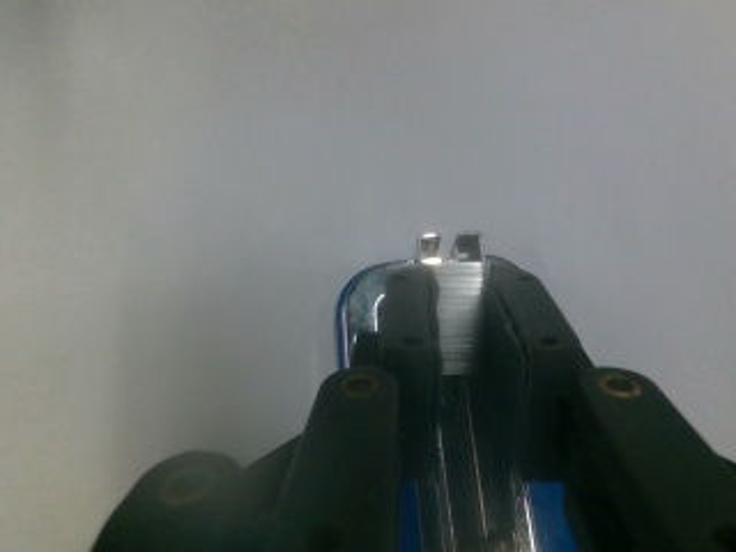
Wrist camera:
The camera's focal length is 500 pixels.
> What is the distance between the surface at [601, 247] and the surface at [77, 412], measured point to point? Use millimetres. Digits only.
160
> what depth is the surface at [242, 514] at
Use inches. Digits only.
2
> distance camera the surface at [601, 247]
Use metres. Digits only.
0.15
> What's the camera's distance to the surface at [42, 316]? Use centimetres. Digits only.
15
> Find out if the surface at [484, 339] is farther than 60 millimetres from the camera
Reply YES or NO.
YES.
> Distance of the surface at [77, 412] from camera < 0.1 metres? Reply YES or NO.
NO.
